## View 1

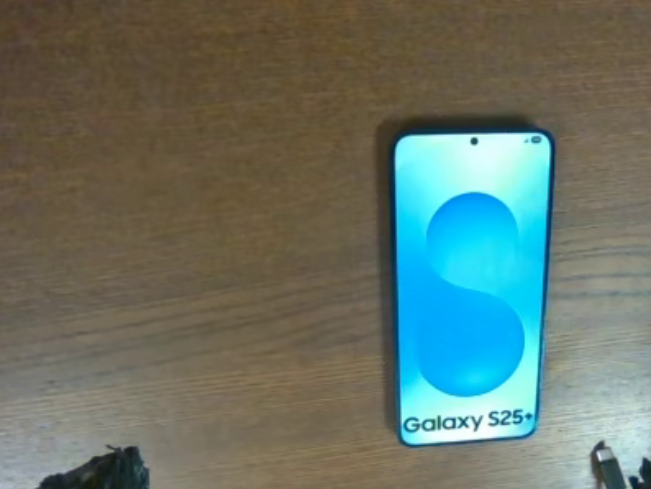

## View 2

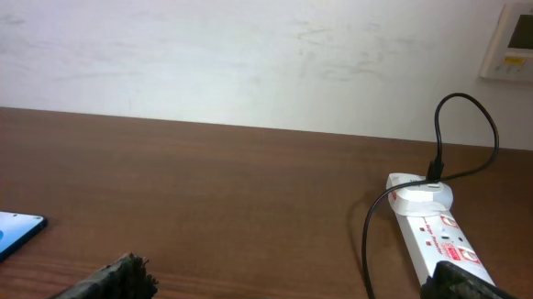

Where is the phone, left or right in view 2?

left

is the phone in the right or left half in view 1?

right

